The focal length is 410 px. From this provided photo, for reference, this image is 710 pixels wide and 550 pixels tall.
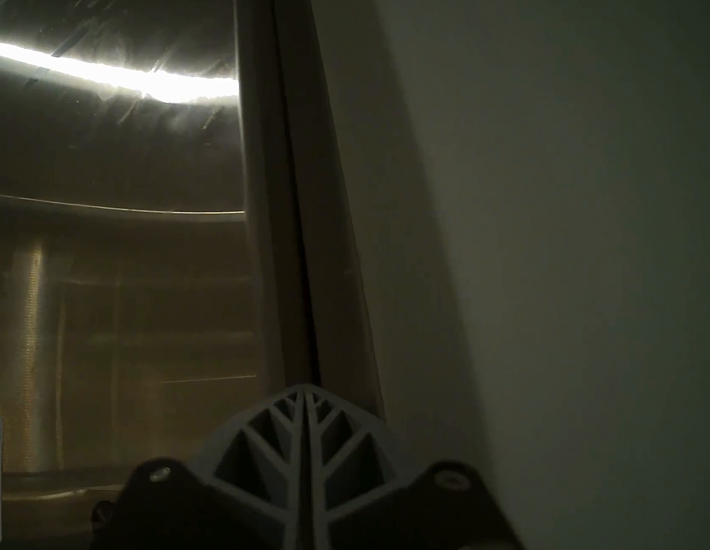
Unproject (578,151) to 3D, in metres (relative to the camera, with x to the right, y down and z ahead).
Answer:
(0.092, -0.050, 0.166)

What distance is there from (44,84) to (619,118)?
12.67 inches

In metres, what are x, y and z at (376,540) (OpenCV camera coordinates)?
(0.004, 0.041, 0.060)

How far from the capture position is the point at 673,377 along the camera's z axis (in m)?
0.14

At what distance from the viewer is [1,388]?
0.17 metres

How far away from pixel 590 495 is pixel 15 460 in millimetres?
235

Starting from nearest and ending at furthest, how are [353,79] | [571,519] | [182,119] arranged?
[571,519], [182,119], [353,79]

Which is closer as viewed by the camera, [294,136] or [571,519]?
[571,519]

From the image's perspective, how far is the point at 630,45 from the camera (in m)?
0.17

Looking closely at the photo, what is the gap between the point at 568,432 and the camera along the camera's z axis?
0.14m

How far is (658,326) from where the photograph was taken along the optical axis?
141mm

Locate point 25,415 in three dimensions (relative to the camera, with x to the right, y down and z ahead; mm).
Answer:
(-151, 65, 159)

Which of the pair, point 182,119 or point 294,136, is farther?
point 294,136

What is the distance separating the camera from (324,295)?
0.590ft

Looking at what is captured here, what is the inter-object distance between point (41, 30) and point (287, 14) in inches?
7.58

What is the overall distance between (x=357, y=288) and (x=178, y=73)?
145 mm

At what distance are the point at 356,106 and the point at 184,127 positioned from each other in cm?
8.5

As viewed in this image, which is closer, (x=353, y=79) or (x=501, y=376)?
(x=501, y=376)

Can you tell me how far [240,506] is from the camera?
71 millimetres

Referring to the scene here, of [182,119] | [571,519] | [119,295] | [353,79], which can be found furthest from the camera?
[353,79]

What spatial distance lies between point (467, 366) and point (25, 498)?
0.643 ft

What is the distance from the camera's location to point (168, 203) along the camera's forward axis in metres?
0.17

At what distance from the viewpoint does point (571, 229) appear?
15.9cm
